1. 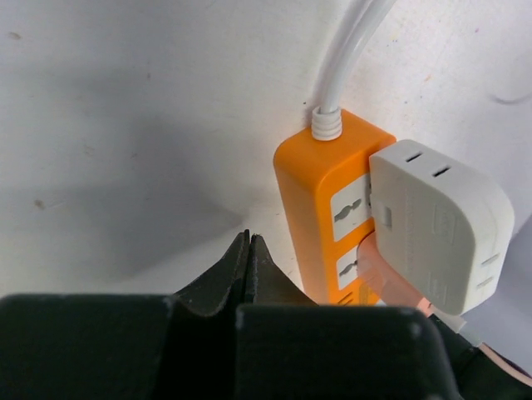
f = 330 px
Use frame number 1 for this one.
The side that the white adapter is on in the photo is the right.
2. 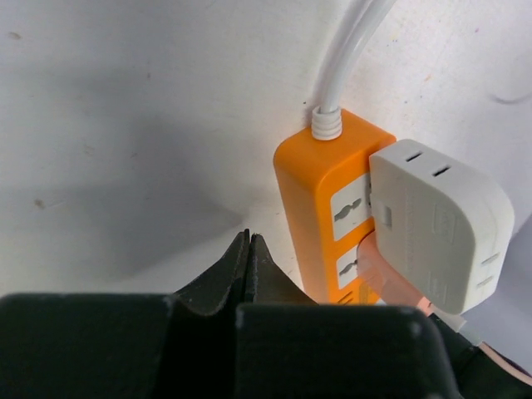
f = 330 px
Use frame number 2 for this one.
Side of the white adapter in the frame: right.
